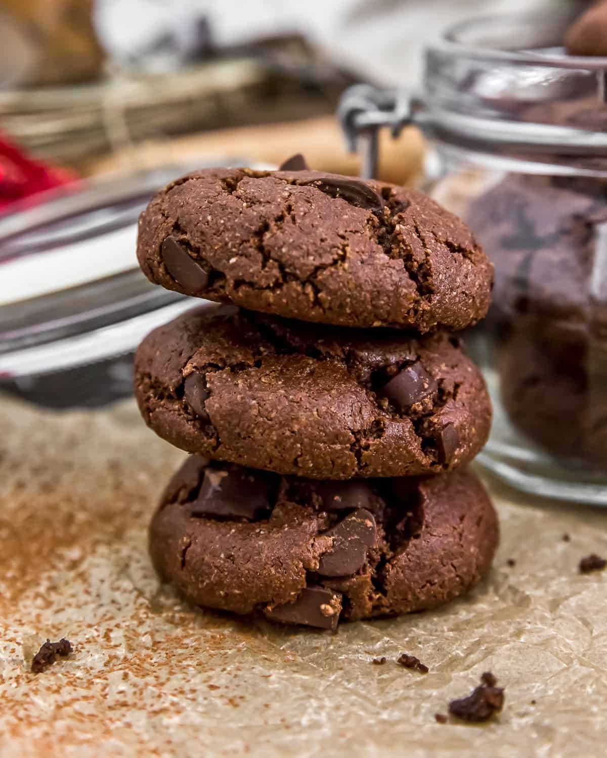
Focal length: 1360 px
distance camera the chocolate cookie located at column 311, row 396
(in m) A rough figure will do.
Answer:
0.24
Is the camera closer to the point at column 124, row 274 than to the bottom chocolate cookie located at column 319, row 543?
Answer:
Nope
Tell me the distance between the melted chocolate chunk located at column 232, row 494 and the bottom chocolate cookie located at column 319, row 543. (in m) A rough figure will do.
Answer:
0.02
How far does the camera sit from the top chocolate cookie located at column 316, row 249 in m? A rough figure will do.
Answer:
0.23
